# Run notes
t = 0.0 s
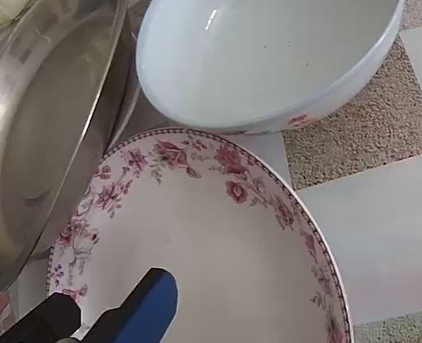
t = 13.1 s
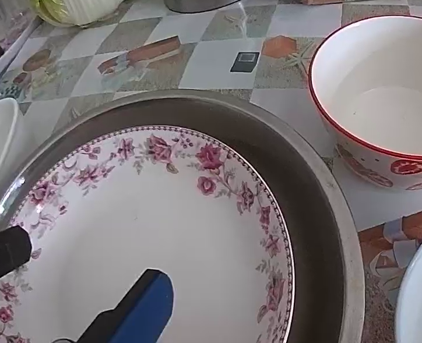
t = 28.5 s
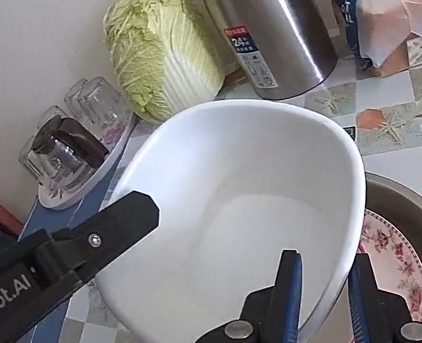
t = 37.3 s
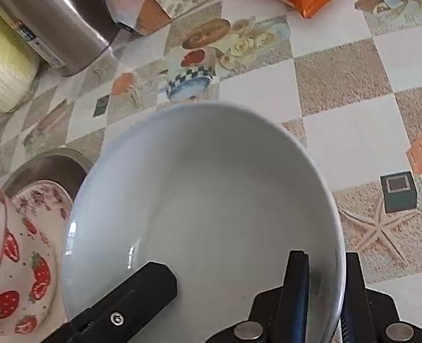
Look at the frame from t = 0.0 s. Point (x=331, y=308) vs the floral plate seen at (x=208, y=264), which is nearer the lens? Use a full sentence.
Of point (x=331, y=308) and the floral plate seen at (x=208, y=264), the camera is closer to point (x=331, y=308).
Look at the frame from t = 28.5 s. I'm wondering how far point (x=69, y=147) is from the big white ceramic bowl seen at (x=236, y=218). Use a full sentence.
A string stretched from the big white ceramic bowl seen at (x=236, y=218) to point (x=69, y=147) would measure 48.7 cm.
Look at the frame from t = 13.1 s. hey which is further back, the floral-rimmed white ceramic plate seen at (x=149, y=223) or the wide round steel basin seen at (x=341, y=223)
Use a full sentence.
Of the floral-rimmed white ceramic plate seen at (x=149, y=223) and the wide round steel basin seen at (x=341, y=223), the more distant from the viewpoint is the floral-rimmed white ceramic plate.
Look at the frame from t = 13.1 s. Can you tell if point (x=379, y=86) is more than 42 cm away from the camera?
No.
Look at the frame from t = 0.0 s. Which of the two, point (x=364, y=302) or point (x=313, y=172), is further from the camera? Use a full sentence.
Between point (x=364, y=302) and point (x=313, y=172), the greater distance from the camera belongs to point (x=313, y=172).
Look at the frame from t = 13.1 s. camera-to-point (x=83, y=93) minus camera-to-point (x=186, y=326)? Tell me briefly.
Depth-wise, point (x=83, y=93) exceeds point (x=186, y=326) by 17.9 cm.
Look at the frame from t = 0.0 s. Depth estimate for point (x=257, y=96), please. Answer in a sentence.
The distance from the camera to point (x=257, y=96) comes out to 15.8 cm.
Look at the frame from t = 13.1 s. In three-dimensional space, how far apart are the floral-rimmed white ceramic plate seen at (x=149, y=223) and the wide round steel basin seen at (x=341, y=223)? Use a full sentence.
The straight-line distance between the floral-rimmed white ceramic plate seen at (x=149, y=223) and the wide round steel basin seen at (x=341, y=223) is 11.1 cm.
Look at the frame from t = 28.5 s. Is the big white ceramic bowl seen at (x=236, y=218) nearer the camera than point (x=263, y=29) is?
Yes.
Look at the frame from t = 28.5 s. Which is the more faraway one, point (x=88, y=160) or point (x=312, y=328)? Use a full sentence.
Of point (x=88, y=160) and point (x=312, y=328), the one with the larger depth is point (x=88, y=160).
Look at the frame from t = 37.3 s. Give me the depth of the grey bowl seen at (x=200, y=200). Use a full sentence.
The grey bowl seen at (x=200, y=200) sits 16.0 cm from the camera.
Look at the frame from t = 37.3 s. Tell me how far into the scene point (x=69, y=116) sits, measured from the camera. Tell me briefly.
The picture puts point (x=69, y=116) at a depth of 41.4 cm.
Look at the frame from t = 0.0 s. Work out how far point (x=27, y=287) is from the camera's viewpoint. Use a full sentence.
From where the picture was taken, point (x=27, y=287) is about 26.9 cm away.
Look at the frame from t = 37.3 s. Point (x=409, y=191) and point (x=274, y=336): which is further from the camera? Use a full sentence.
Ranking point (x=409, y=191) and point (x=274, y=336) by depth, the farther comes out as point (x=409, y=191).
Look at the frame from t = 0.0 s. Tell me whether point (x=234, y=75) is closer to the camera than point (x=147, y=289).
No.
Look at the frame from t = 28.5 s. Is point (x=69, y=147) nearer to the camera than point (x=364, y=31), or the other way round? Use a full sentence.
Between point (x=364, y=31) and point (x=69, y=147), the lens is nearest to point (x=364, y=31).
